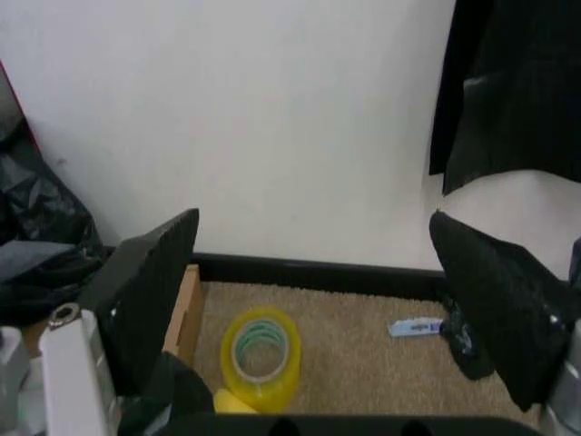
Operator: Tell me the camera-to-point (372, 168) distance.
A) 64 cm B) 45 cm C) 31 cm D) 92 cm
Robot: B)
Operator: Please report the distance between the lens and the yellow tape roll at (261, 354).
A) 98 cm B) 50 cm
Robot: B)
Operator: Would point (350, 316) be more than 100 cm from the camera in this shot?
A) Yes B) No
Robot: B)
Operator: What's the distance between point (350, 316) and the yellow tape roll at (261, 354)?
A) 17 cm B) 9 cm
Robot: A)
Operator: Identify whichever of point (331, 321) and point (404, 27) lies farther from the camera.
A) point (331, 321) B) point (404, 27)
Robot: A)
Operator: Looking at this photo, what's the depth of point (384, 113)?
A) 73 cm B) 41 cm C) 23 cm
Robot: B)
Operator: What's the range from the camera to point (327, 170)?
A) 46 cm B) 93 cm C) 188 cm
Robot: A)
